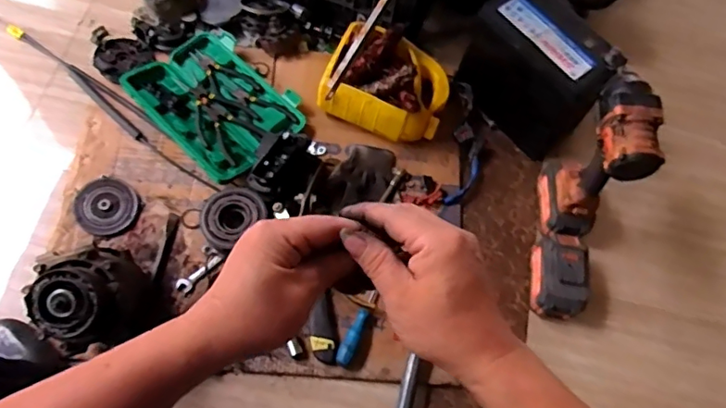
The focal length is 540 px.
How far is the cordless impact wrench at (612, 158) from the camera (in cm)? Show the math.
Opposite edges: (652, 89), (542, 233)
True size across the line of sight ≈ 28.6 cm
Size in pixels = √((652 − 542)² + (233 − 89)²) = 181 px
Depth = focal length × true size ÷ size in pixels = 540 × 28.6 ÷ 181 = 85.3 cm
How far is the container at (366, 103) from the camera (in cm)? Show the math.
Opposite edges: (329, 61), (443, 109)
True size across the line of sight ≈ 22.2 cm
Size in pixels = √((443 − 329)² + (109 − 61)²) = 124 px
Depth = focal length × true size ÷ size in pixels = 540 × 22.2 ÷ 124 = 96.7 cm
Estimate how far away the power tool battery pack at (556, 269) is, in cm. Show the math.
Opposite edges: (560, 235), (560, 318)
True size across the line of sight ≈ 14.0 cm
Size in pixels = 318 − 235 = 83 px
Depth = focal length × true size ÷ size in pixels = 540 × 14.0 ÷ 83 = 91.1 cm
